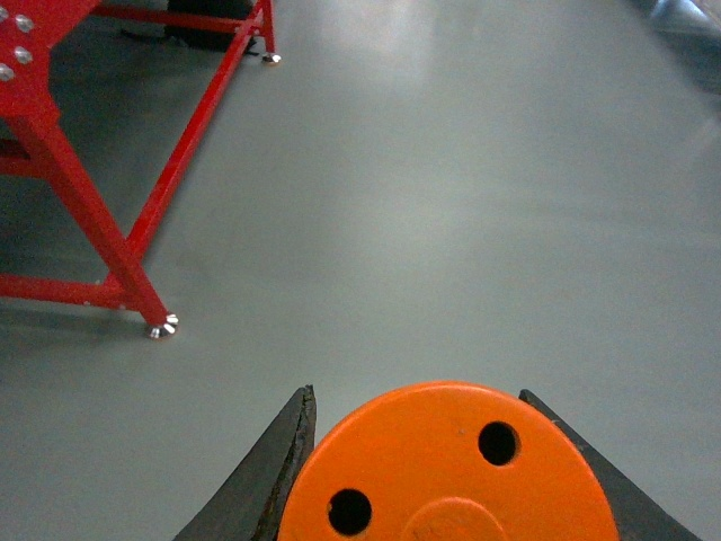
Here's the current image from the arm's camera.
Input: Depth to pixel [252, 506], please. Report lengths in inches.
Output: Estimated at 2.5 in.
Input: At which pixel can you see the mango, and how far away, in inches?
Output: I don't see a mango.
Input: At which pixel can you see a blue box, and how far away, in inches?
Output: This photo doesn't show any blue box.
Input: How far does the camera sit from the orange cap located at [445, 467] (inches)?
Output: Approximately 2.5 in.
